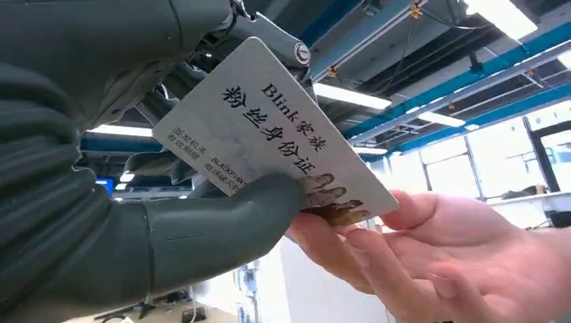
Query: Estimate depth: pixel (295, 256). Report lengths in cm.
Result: Around 44.4 centimeters.
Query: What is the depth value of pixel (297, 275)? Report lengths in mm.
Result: Around 441 millimeters.
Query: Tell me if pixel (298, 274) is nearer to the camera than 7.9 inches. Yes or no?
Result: No.
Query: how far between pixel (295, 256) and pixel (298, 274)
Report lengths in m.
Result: Around 0.029 meters.
